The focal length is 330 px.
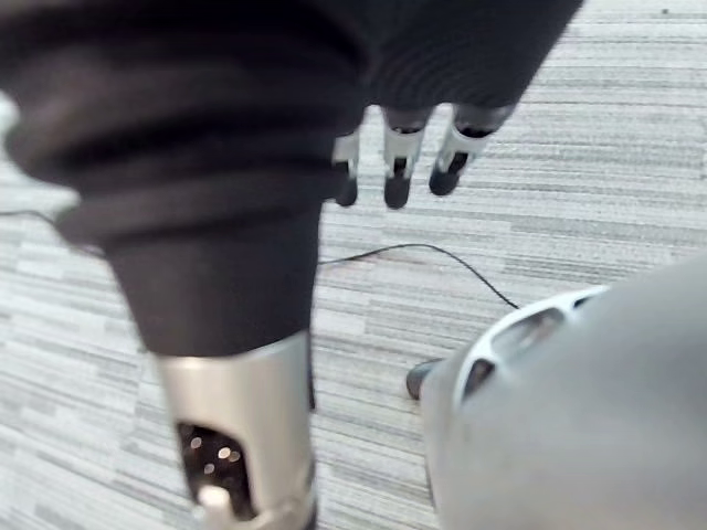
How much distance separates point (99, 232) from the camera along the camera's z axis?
49mm

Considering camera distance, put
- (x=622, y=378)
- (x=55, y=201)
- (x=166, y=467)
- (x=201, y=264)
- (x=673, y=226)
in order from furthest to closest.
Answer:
1. (x=55, y=201)
2. (x=166, y=467)
3. (x=673, y=226)
4. (x=622, y=378)
5. (x=201, y=264)

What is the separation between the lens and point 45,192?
931 mm

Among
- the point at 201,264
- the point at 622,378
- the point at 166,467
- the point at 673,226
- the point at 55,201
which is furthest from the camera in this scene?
the point at 55,201

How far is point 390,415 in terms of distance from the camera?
1.889 ft

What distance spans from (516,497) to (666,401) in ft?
0.26

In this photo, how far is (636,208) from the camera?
1.733 feet

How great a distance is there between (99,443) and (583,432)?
3.132 feet

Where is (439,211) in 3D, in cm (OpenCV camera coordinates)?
(17.5, -12.4, 61.4)

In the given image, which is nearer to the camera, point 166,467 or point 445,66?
point 445,66

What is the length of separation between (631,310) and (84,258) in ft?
3.47

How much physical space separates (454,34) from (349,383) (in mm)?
598

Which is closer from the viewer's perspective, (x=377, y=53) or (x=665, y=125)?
(x=377, y=53)

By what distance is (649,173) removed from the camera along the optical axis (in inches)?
20.89

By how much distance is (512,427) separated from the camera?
0.422 ft

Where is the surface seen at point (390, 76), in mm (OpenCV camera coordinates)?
(9, -40, 65)

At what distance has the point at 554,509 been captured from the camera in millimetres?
107

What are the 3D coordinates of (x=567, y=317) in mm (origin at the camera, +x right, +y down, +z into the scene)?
(91, 16, 136)

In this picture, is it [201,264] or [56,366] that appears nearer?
[201,264]

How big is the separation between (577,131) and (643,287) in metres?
0.60

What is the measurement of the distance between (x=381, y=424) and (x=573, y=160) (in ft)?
1.84

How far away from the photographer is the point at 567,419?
4.33 inches

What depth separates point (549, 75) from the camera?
0.60 metres
